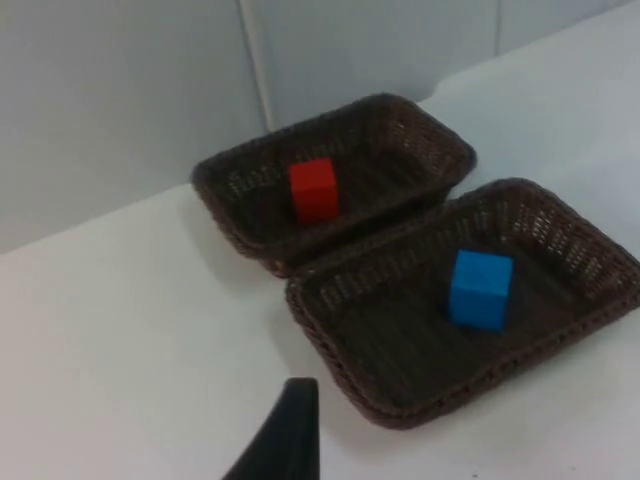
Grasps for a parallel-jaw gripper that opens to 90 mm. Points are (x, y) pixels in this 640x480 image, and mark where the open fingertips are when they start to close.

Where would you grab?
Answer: [[441, 287], [518, 301]]

